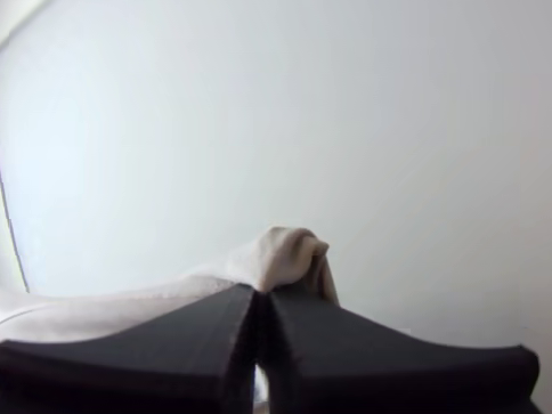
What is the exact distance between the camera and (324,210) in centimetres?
65.6

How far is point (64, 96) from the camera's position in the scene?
87.6cm

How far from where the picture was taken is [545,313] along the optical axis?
529mm

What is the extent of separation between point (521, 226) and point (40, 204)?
1.168m

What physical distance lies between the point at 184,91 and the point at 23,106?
62.9 centimetres

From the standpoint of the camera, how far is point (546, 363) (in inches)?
21.07

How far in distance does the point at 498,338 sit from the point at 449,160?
32.0 cm

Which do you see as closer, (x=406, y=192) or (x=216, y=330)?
(x=216, y=330)

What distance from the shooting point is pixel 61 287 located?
1.018 m

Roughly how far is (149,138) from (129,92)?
118mm

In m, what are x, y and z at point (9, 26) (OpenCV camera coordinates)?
(-0.862, -0.576, 0.954)

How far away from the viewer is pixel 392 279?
0.630 meters

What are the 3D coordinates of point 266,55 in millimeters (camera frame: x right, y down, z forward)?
(-16, -263, 645)

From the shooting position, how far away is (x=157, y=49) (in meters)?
0.734

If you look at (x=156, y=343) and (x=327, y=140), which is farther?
(x=327, y=140)

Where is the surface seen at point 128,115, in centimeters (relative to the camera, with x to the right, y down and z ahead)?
(-32.0, -19.7, 79.4)

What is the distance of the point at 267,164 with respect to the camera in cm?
68.4

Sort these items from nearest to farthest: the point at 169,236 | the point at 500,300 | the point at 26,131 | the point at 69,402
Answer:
the point at 69,402 → the point at 500,300 → the point at 169,236 → the point at 26,131

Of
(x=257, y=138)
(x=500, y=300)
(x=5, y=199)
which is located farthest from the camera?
(x=5, y=199)

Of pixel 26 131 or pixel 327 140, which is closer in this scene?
pixel 327 140

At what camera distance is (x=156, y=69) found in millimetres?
743

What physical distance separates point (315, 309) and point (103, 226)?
2.993 ft
